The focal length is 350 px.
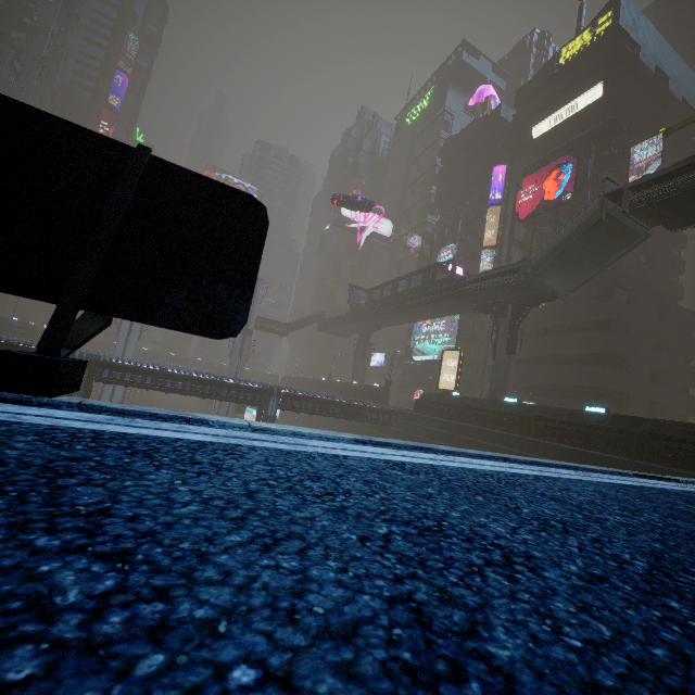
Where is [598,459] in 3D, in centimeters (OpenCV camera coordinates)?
(1302, 582, 1800)

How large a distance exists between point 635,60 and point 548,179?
14989 mm

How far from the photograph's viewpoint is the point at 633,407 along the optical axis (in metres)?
30.3

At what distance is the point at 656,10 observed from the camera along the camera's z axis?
78.0 meters

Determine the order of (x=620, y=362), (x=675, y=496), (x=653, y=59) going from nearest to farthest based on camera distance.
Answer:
(x=675, y=496) → (x=620, y=362) → (x=653, y=59)

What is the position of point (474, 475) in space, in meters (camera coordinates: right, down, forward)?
(0.98, 0.99, 2.70)

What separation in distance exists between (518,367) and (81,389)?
3777 cm

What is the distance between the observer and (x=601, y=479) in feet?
13.3

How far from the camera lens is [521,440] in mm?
22266

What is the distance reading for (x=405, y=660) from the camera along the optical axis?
61 cm

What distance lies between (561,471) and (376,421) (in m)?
30.1

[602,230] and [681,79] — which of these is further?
[681,79]

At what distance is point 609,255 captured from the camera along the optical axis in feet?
80.5

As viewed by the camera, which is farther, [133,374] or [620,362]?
[620,362]

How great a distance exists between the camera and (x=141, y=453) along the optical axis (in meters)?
1.59

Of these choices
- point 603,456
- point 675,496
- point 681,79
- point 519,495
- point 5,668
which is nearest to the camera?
point 5,668

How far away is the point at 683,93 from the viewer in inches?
1570

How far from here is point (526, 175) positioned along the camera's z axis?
40.5 meters

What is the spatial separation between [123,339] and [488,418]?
144 ft

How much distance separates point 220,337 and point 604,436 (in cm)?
2141

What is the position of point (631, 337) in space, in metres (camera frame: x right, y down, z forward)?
(25.31, -0.92, 30.97)

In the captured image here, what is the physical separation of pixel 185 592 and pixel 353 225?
7698 centimetres

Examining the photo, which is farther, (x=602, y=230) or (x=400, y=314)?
(x=400, y=314)
